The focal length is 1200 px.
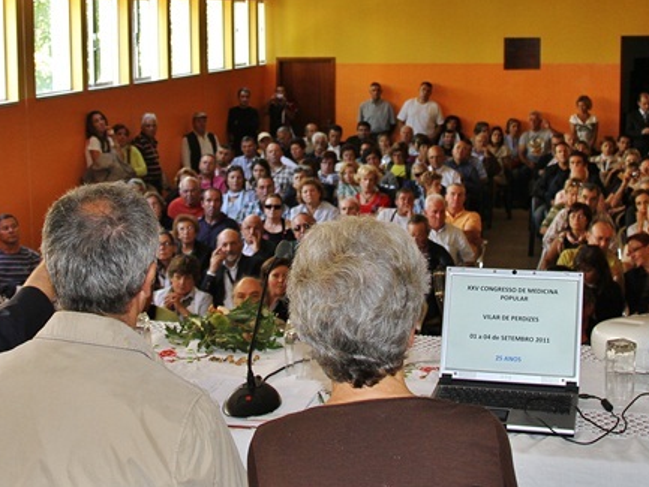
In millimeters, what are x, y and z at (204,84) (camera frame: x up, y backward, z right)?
(1848, -13939, -1395)

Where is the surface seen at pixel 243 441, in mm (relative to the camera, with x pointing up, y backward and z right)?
(-416, -2518, -170)

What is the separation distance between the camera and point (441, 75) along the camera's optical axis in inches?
613

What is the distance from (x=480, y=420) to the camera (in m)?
1.67

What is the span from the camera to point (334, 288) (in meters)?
1.77

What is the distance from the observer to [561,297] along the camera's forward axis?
2.63 metres

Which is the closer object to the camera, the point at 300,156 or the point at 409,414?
the point at 409,414

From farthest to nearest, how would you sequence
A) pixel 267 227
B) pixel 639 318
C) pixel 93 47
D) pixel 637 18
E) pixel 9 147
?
pixel 637 18
pixel 93 47
pixel 9 147
pixel 267 227
pixel 639 318

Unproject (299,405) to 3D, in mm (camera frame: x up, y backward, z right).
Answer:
(-363, -2689, -57)

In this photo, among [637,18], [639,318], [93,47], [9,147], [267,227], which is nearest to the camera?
[639,318]

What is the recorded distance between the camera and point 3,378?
5.97 ft

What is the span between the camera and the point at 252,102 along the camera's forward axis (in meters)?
15.7

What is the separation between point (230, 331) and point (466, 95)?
12725mm

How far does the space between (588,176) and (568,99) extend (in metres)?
5.94

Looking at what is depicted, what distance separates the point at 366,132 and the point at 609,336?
35.3 feet

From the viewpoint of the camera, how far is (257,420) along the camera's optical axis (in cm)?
257

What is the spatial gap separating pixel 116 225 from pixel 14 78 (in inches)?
313

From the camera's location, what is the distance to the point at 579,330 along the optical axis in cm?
263

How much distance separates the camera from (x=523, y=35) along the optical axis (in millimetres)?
15254

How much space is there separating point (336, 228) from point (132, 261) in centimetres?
33

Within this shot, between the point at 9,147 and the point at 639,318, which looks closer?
the point at 639,318

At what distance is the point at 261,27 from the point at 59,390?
14.7 m
